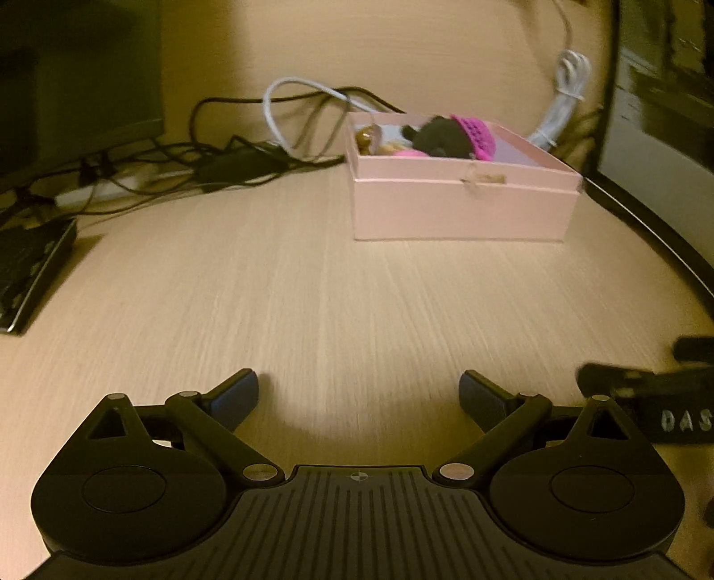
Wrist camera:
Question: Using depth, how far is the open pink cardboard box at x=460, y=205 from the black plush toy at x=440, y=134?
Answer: Roughly 0.114m.

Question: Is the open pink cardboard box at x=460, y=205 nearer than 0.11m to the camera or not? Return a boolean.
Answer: False

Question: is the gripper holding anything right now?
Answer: no, it's empty

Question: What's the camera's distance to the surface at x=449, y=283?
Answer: Roughly 0.231m.

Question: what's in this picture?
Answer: a wooden desk seen from a gripper's camera, with an open pink box of small items, some cables and dark screens around the edges.

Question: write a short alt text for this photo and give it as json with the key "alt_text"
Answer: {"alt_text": "a black gripper facing a light wood desk with an open pink box and tangled cables at the back"}

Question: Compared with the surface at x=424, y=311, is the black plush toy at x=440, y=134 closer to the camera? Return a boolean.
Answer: False

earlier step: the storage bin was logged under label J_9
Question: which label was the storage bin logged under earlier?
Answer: the storage bin was logged under label J_9.

